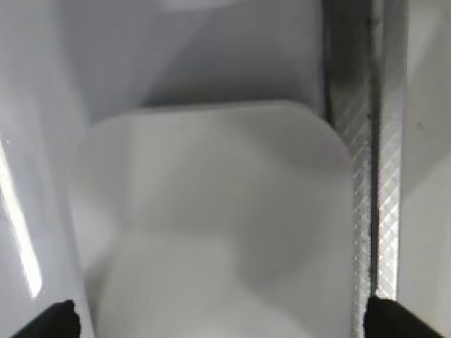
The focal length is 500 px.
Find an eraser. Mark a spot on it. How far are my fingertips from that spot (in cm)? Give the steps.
Where the fingertips would meet: pixel (218, 332), depth ≈ 12.1 cm
Eraser: pixel (221, 257), depth ≈ 11.3 cm
Forward = object depth − fingertip depth = 11.3 − 12.1 = -0.8 cm
Right of the fingertips ≈ 0.1 cm
Down from the fingertips ≈ -1.9 cm
Total distance = √(forward² + right² + down²) = √((-0.8)² + 0.1² + (-1.9)²) = 2.1 cm
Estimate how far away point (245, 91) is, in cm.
12.7
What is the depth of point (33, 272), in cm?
16.1
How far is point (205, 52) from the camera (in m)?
0.124
